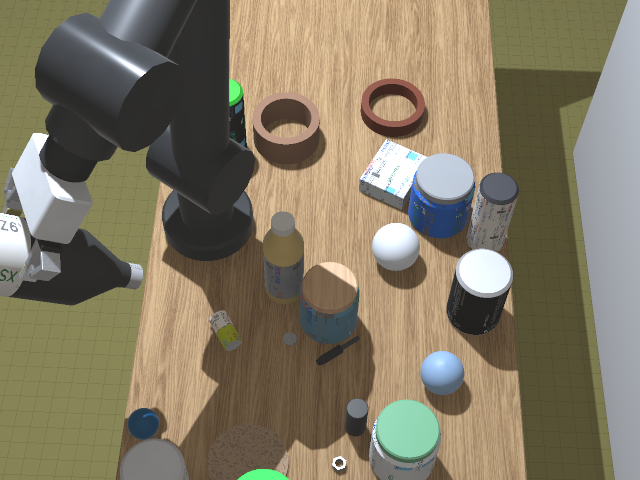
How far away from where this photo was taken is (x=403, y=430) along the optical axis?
3.966 feet

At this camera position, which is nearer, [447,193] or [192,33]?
[192,33]

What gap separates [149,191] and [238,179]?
1.156 metres

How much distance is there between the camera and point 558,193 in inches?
97.76

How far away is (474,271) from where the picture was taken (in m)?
1.314

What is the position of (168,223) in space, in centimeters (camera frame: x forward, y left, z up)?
(143.7, 21.3, 2.3)

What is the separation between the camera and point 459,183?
1405 millimetres

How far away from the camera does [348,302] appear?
1.303 meters

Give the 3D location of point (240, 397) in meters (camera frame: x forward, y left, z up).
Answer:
(1.331, 0.104, -0.205)

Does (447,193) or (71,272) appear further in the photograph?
(447,193)

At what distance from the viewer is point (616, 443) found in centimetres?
208.7

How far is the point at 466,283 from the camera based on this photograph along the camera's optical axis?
1.304 meters

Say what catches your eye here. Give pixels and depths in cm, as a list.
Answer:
- box [391, 174]: 149.6 cm
- can [492, 212]: 136.5 cm

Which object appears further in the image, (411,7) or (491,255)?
(411,7)

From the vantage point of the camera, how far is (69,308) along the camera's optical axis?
2.286 metres

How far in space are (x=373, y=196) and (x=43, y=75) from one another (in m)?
0.637

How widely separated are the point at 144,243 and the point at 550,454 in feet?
3.363

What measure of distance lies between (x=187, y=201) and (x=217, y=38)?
0.293 metres
